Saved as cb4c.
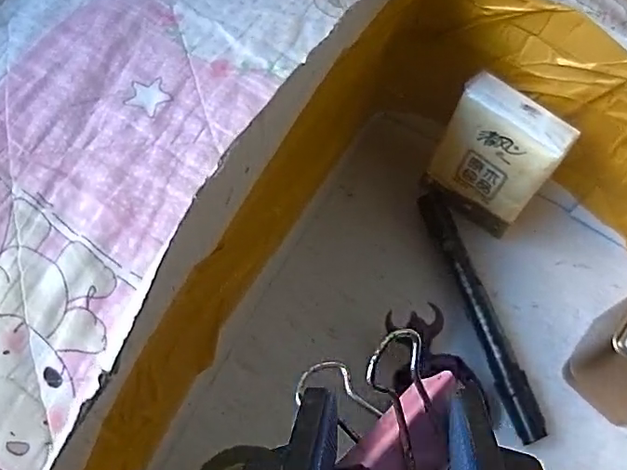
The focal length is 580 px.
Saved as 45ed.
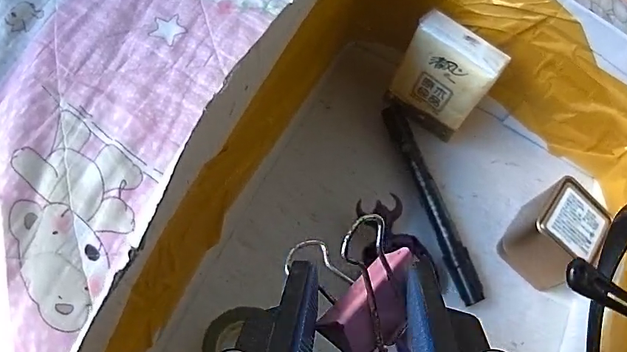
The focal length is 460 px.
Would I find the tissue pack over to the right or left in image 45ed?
right
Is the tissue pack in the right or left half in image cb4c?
right
